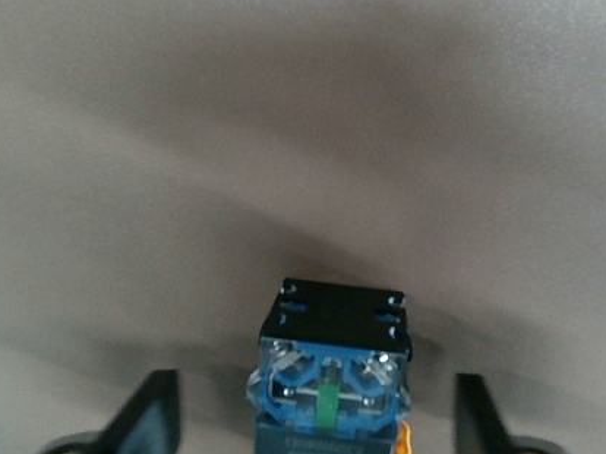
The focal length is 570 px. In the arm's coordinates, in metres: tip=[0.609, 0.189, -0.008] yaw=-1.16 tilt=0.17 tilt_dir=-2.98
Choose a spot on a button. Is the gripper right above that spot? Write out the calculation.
Button: pixel (327, 399)
Spot straight below the gripper: (322, 394)
Offset right in the image ≈ 0.004 m
Offset up in the image ≈ 0.022 m
Image right, in the arm's axes = (cos(yaw), sin(yaw)) = (cos(-1.16), sin(-1.16)) = (0.399, -0.917)
Image up, in the arm's axes = (-sin(yaw), cos(yaw)) = (0.917, 0.399)
Move = offset right × image right + offset up × image up = 0.004 × (0.399, -0.917) + 0.022 × (0.917, 0.399) = (0.022, 0.005) m
Target = tip + move = (0.609, 0.189) + (0.022, 0.005) = (0.631, 0.194) m
Length of the move = √(0.022² + 0.005²) = 0.023 m
Lined up (within 0.02 m)? 0.023 ≥ 0.02, so no
